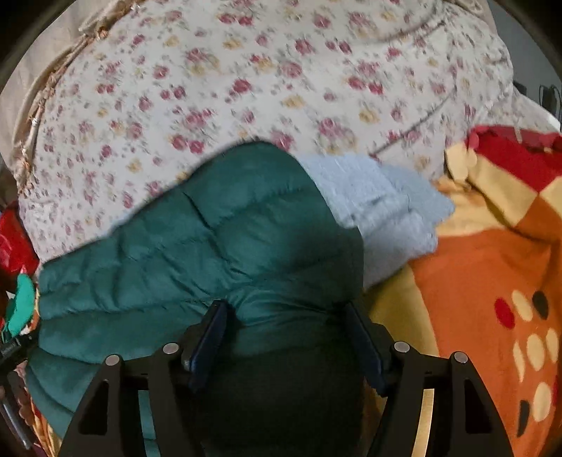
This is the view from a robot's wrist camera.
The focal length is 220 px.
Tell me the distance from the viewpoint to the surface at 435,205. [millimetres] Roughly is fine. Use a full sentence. The camera is separated from the surface at 435,205 by 173 mm.
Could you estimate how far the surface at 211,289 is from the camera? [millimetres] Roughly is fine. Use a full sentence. The surface at 211,289 is at a depth of 125 mm.
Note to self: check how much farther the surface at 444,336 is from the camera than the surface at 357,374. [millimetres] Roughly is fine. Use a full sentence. Subtracting the depth of the surface at 357,374 from that of the surface at 444,336 gives 28 mm.
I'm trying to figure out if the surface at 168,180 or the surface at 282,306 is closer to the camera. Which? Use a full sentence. Between the surface at 168,180 and the surface at 282,306, the one more in the foreground is the surface at 282,306.
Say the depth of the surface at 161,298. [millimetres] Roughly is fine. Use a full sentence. In this image, the depth of the surface at 161,298 is roughly 127 mm.
